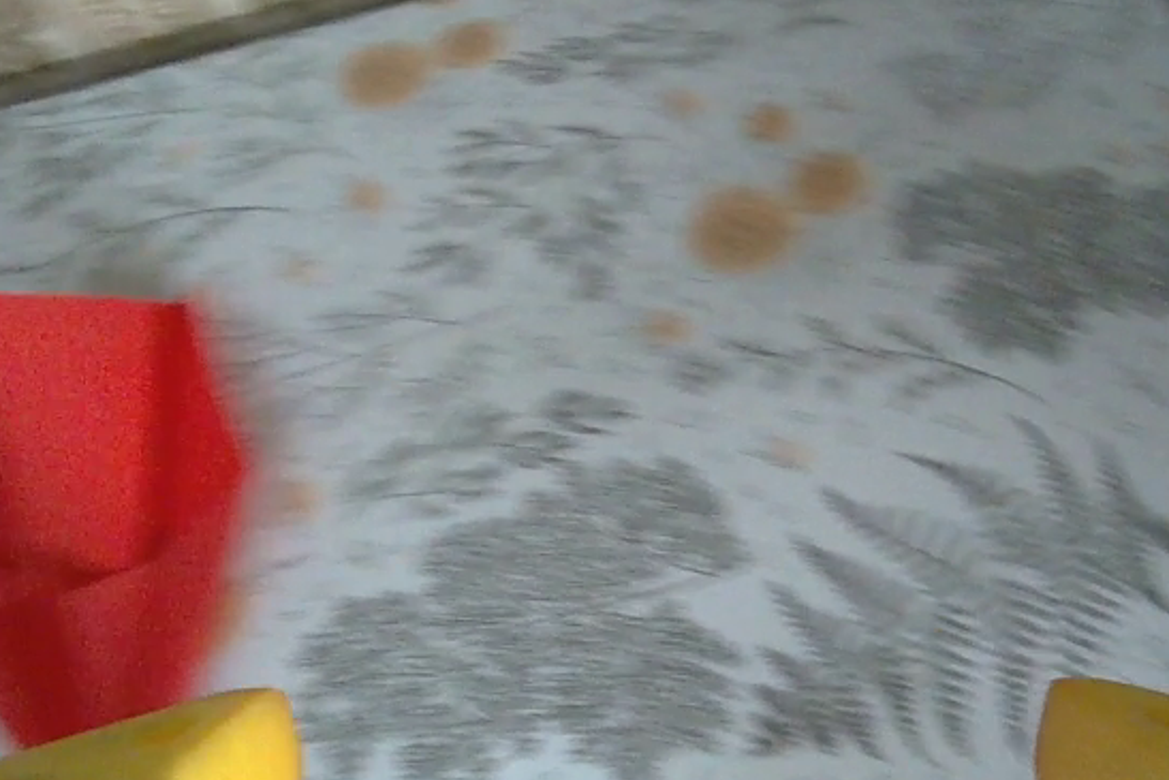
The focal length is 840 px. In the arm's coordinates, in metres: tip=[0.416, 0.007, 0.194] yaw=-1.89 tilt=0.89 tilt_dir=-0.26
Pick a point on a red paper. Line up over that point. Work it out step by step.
Red paper: at (107, 469)
Going straight down, the gripper lands at: (712, 777)
Offset right in the picture ≈ -0.206 m
Offset up in the picture ≈ 0.101 m
Picture right, in the arm's axes = (cos(yaw), sin(yaw)) = (cos(-1.89), sin(-1.89)) = (-0.314, -0.949)
Picture up, in the arm's axes = (-sin(yaw), cos(yaw)) = (0.949, -0.314)
Move = offset right * picture right + offset up * picture up = -0.206 * (-0.314, -0.949) + 0.101 * (0.949, -0.314) = (0.161, 0.164) m
Target = tip + move = (0.416, 0.007) + (0.161, 0.164) = (0.577, 0.171) m
Length of the move = sqrt(0.161^2 + 0.164^2) = 0.230 m
Lined up before the move (within 0.02 m)? 0.230 >= 0.02, so no
